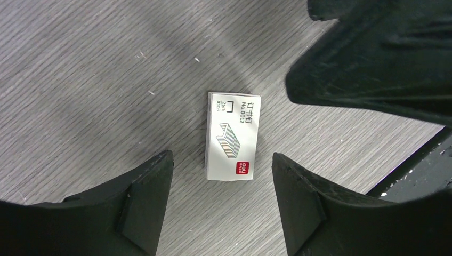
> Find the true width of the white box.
3.2 cm
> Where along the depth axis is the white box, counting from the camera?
13.8 cm
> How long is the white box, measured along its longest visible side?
5.5 cm
